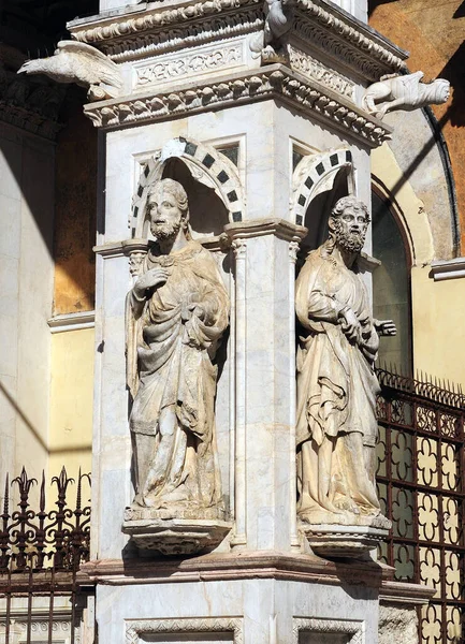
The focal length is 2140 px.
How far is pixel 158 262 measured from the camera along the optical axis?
42.9 feet

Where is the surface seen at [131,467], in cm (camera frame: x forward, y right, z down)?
(1317, -62, 89)

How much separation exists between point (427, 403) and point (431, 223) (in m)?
2.83

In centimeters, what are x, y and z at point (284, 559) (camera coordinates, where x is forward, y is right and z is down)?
(1218, 29, 135)

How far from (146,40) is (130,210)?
3.62 ft

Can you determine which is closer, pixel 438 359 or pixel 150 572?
pixel 150 572

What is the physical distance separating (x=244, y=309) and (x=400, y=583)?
8.17 ft

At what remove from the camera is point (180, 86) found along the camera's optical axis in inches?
525

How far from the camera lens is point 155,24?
1349 centimetres

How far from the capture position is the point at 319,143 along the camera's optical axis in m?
13.5

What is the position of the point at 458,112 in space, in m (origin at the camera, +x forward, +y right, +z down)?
(18.64, 1.96, -1.83)

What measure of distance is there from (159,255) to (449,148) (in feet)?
20.0

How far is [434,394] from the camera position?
54.0ft

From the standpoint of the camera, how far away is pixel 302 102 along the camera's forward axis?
43.5 ft

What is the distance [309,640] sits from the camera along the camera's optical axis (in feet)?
41.4

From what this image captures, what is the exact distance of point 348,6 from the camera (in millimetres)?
14395

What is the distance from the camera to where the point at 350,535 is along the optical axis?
495 inches

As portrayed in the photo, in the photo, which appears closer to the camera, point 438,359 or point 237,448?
point 237,448

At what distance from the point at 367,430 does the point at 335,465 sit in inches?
12.2

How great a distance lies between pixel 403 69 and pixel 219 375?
9.30ft
